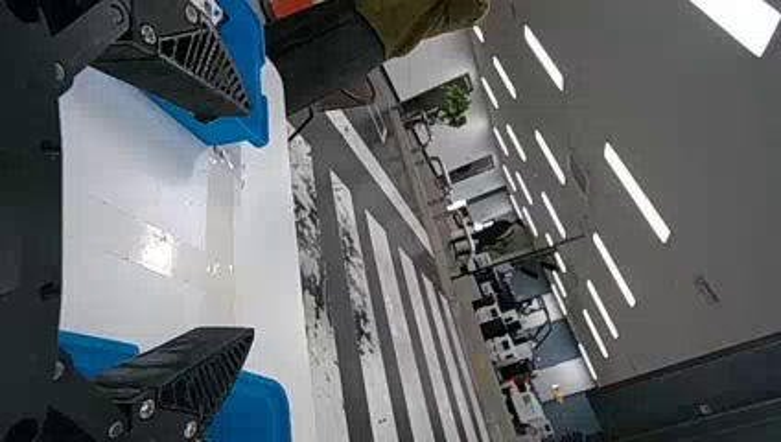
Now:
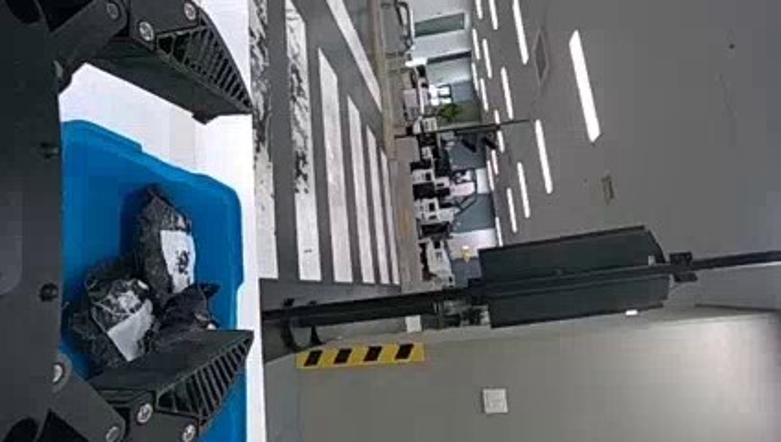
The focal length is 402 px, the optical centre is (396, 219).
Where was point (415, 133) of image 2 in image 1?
[470, 271]
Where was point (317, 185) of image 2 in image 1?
[382, 343]
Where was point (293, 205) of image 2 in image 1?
[360, 369]
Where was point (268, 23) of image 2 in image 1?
[317, 196]
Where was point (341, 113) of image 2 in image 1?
[395, 264]
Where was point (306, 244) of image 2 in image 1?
[379, 412]
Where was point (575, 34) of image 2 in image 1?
[607, 145]
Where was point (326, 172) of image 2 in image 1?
[389, 326]
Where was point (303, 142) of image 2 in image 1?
[361, 300]
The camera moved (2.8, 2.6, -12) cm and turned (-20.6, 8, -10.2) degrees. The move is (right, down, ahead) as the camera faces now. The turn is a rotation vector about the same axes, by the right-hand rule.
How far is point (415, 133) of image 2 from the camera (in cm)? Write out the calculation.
Same point in image 1: (470, 271)
Lens distortion: small
With the camera's turn undone = (470, 271) rotated by (20.6, -8, 10.2) degrees = (416, 133)
Disparity in x = 416 − 415 = 1 px, too small to triangulate
Depth ≈ 734.5 cm
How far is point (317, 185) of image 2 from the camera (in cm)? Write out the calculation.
Same point in image 1: (382, 343)
Lens distortion: small
With the camera's turn undone = (382, 343) rotated by (20.6, -8, 10.2) degrees = (318, 187)
Disparity in y = 187 − 185 = 2 px, too small to triangulate
Depth ≈ 329.9 cm
